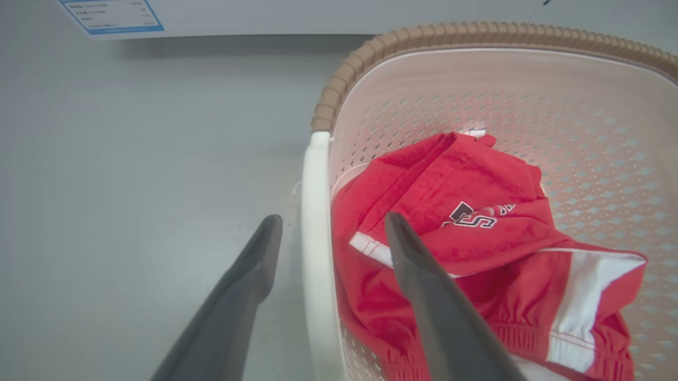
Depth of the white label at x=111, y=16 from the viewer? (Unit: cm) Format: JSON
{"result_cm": 19.9}

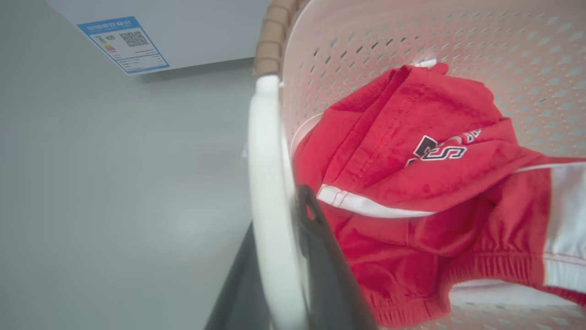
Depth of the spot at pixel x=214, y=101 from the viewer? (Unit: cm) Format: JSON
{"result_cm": 22.7}

